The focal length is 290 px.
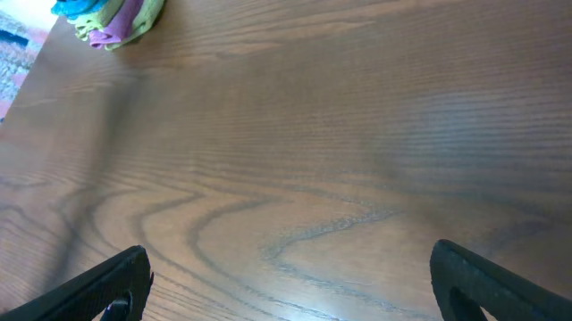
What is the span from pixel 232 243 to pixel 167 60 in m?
0.32

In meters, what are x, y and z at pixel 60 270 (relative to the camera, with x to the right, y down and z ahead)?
(-0.299, 0.150, 0.385)

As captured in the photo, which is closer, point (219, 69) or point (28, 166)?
point (219, 69)

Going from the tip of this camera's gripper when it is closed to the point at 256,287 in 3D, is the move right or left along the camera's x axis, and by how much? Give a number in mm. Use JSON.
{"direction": "left", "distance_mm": 22}

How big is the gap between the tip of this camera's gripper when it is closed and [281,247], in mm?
148

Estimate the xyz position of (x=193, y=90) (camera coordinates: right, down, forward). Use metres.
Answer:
(-0.118, -0.090, 0.379)

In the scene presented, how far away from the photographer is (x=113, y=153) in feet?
1.39

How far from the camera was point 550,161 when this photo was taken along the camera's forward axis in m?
0.17

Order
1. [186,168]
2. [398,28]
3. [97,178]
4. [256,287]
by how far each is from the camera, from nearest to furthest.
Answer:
[256,287] < [398,28] < [186,168] < [97,178]

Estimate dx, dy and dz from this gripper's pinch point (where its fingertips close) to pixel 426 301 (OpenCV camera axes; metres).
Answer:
(0.088, 0.053, 0.082)

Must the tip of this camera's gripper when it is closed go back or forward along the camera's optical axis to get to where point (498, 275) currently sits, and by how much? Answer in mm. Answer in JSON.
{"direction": "back", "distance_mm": 25}

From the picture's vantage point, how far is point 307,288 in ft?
0.71

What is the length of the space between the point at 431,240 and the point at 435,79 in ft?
0.40

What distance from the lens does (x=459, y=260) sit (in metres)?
0.08

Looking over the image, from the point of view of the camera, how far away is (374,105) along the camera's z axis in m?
0.24

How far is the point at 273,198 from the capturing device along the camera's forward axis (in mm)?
258

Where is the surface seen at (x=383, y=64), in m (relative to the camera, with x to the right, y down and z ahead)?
(0.088, -0.082, 0.252)

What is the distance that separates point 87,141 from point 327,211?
445 millimetres

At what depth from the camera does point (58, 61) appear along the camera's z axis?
2.341 feet

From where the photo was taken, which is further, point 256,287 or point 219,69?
point 219,69

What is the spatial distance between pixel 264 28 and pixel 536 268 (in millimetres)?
337

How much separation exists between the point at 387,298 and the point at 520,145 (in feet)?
0.42

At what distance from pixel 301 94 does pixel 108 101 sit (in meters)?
0.38

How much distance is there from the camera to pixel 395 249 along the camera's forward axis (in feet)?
0.64

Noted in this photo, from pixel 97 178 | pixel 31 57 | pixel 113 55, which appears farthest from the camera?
pixel 31 57

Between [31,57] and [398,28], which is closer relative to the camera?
[398,28]

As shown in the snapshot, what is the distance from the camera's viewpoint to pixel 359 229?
21.2 centimetres
